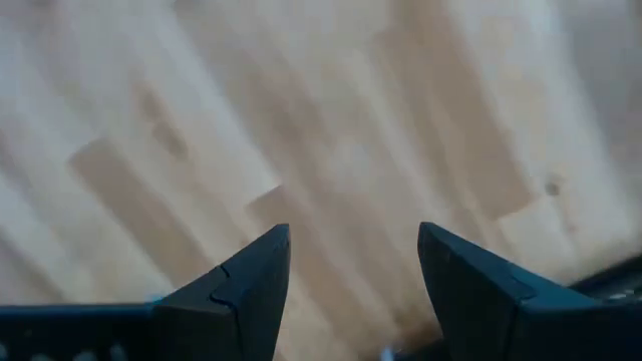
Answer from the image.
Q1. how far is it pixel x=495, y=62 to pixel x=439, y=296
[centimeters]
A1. Straight line: 19.6 centimetres.

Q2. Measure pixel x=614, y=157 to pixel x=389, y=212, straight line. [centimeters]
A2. Best guess: 17.3 centimetres.

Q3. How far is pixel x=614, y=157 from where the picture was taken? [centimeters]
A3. It's about 24.2 centimetres away.

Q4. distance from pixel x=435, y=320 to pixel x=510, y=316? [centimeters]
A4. Somewhere around 25.2 centimetres.

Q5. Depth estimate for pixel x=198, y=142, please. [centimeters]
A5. 24.2 centimetres, roughly.

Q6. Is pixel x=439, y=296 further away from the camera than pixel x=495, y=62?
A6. no

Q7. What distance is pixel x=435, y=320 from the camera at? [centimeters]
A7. It's about 28.5 centimetres away.

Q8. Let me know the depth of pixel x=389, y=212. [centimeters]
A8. I'd estimate 25.6 centimetres.

